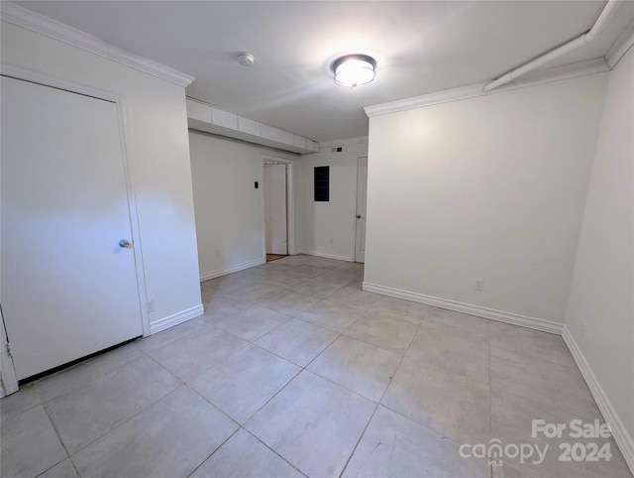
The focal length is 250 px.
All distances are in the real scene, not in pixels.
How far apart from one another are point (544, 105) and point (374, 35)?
1.73 m

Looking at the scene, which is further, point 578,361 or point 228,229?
point 228,229

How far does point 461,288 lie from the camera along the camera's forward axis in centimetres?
279

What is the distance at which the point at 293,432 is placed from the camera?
1368 millimetres

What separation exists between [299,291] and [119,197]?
2.25 m

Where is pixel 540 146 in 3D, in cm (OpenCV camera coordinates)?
(205, -85, 225)

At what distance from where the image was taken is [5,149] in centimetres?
152

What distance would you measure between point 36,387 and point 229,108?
3.19 meters

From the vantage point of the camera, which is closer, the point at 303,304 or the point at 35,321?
the point at 35,321

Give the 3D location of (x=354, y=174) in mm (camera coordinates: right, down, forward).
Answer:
(725, -1266, 4789)

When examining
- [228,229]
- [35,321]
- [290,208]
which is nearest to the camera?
[35,321]

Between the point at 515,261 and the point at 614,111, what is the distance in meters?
1.36

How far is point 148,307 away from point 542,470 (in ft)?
9.52

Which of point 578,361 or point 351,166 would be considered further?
point 351,166

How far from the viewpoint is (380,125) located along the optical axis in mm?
3068

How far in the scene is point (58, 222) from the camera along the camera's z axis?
5.73 feet

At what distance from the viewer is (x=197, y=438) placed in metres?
1.33

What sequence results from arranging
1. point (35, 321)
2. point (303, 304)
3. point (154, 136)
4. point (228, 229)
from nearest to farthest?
point (35, 321) < point (154, 136) < point (303, 304) < point (228, 229)

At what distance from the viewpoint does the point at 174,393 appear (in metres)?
1.64

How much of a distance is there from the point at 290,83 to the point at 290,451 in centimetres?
291

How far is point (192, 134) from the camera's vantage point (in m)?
3.55

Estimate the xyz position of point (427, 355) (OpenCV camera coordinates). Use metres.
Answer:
(0.91, 0.96, 2.03)

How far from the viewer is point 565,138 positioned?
84.8 inches
